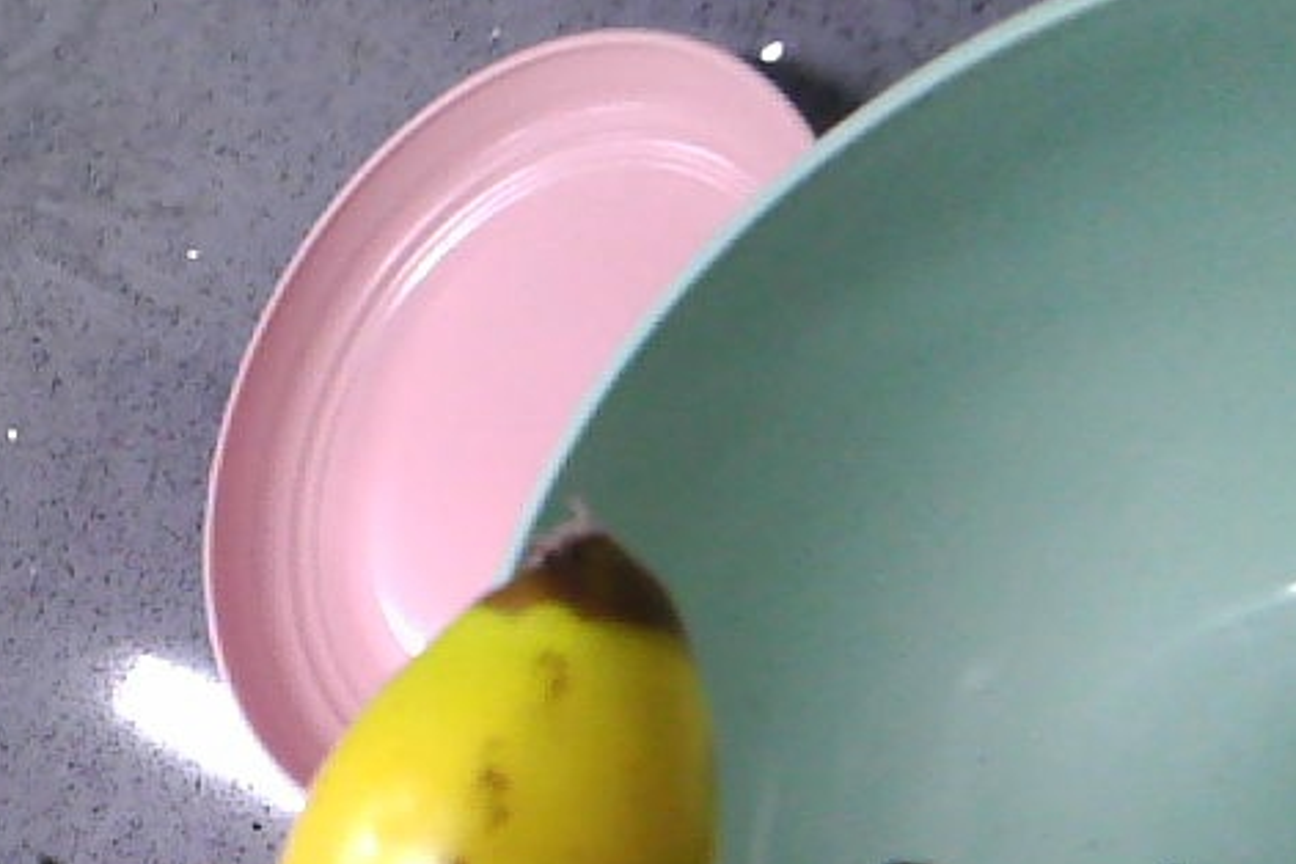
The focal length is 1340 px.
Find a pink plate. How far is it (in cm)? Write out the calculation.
Pixel: (444, 320)
Edge pixels: (217, 659), (671, 36)
Span in pixels = √((671 − 217)² + (659 − 36)²) = 771 px
Physical span ≈ 19.7 cm
Distance = focal length × physical span / span in pixels = 1340 × 19.7 / 771 = 34.2 cm
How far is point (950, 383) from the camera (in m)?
0.21
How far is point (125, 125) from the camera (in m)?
0.54
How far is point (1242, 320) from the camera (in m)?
0.19
